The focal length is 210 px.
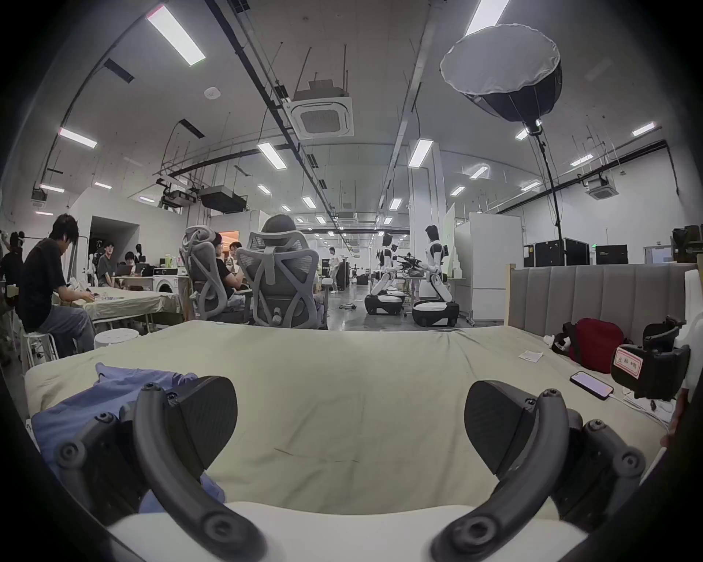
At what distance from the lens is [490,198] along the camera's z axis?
608.1 cm

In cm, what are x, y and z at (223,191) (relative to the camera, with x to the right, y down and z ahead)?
(-396.9, -277.6, 524.6)

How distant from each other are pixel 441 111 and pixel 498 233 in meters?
3.716

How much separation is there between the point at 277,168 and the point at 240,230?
3.004 m

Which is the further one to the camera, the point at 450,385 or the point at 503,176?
the point at 503,176

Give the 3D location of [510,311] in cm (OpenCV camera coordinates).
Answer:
(93.4, 17.5, 99.6)

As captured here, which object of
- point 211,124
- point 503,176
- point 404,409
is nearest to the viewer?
point 404,409

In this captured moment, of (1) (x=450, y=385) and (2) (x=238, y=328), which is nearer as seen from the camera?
(1) (x=450, y=385)

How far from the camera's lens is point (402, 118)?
3.497 meters

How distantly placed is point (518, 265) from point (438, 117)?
4277mm

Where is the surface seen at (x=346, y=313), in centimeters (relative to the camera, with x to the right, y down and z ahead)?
(-10.1, 60.4, 393.5)

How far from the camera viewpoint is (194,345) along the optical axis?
2.223 ft

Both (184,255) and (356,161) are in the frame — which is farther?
(356,161)

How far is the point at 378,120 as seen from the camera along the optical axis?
4.349 meters

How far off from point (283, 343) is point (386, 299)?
3.118 metres

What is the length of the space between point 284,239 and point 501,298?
323.5 cm

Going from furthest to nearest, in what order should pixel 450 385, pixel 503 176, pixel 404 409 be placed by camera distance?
pixel 503 176, pixel 450 385, pixel 404 409

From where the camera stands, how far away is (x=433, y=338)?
0.904 m

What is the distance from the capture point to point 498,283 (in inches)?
108.45

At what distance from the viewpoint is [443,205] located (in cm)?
560.6

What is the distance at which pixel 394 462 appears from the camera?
24.5 centimetres

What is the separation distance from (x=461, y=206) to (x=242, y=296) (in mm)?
7108

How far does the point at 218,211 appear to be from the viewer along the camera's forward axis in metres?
6.301
